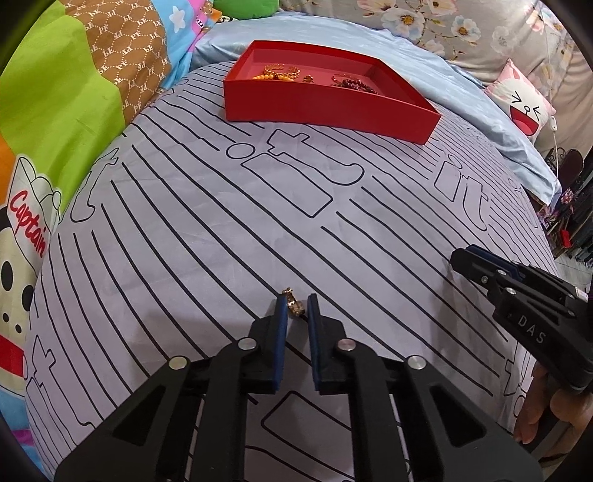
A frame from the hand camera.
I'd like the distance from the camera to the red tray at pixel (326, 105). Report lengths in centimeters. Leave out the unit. 19.9
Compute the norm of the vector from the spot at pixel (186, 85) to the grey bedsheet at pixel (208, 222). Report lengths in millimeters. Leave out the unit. 276
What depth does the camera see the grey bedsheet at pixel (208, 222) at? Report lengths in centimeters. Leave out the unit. 14.7
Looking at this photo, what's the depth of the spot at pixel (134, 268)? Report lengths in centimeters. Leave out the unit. 12.3
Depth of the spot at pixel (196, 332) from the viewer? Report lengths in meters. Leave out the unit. 0.113
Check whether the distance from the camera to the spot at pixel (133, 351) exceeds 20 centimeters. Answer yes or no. no
